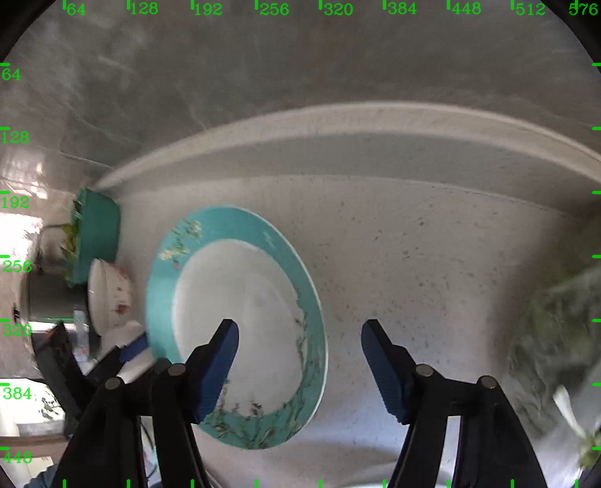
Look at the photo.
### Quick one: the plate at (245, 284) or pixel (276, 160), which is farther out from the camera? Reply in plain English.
The plate at (245, 284) is further away.

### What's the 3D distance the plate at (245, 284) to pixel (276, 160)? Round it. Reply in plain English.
~10 centimeters

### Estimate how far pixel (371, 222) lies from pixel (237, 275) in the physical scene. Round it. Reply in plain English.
About 12 centimeters apart.

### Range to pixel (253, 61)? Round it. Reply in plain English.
Estimated at 9 centimeters.

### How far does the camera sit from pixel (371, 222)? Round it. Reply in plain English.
Looks like 15 centimeters.

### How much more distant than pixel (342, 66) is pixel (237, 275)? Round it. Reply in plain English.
Approximately 11 centimeters.

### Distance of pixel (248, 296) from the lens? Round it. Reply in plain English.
It's about 19 centimeters away.

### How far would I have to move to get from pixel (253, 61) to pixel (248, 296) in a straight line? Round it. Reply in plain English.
17 centimeters

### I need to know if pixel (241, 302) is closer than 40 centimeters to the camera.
Yes

